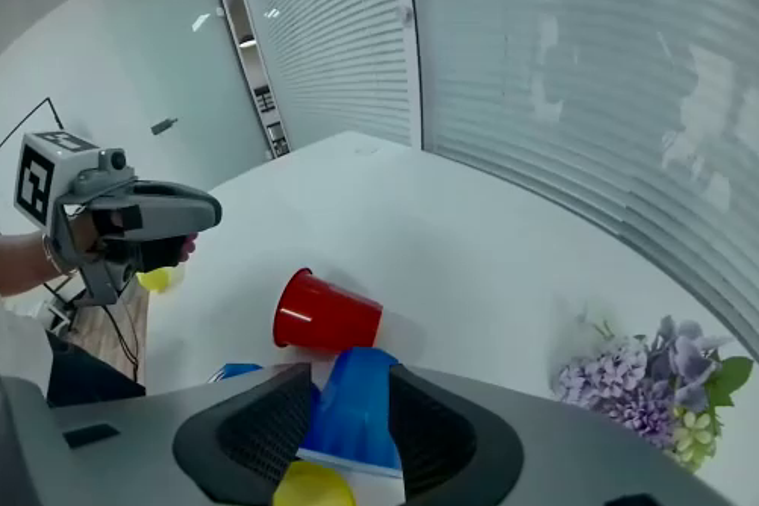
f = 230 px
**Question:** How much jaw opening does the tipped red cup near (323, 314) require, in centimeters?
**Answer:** 7.7 centimeters, roughly.

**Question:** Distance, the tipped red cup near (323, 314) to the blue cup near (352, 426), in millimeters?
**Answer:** Estimated: 80 millimeters.

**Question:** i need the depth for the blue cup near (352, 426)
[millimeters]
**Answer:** 108 millimeters, roughly.

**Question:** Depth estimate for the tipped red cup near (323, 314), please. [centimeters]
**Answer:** It's 16.7 centimeters away.

